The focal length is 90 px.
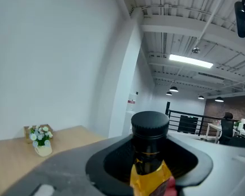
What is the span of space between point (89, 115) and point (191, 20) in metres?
2.443

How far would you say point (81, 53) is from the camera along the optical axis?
847mm

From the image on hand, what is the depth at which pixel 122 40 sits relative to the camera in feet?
4.035

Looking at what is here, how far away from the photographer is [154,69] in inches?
160.40

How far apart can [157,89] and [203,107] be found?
10.117 ft

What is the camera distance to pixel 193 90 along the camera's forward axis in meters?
3.842

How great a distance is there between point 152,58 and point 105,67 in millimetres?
2472

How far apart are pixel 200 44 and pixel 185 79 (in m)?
2.635

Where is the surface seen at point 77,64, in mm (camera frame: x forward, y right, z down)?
(854, -489, -333)

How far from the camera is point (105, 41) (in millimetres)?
1072

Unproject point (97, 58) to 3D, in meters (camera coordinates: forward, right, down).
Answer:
(1.075, -0.344, -0.505)

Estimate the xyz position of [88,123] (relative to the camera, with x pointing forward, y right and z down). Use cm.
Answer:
(119.0, -48.3, 34.7)

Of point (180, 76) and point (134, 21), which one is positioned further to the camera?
point (180, 76)

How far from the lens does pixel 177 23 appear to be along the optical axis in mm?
1020

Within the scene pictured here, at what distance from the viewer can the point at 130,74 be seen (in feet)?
5.000

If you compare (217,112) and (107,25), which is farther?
(217,112)

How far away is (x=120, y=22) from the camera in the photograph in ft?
3.894

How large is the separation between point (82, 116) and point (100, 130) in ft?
1.206

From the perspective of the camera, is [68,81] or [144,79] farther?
[144,79]

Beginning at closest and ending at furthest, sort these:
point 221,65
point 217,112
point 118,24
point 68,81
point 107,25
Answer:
point 68,81, point 107,25, point 118,24, point 221,65, point 217,112

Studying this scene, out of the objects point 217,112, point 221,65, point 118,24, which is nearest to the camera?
point 118,24

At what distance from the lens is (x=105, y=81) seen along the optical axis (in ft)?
4.233

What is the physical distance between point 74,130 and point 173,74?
15.596 feet
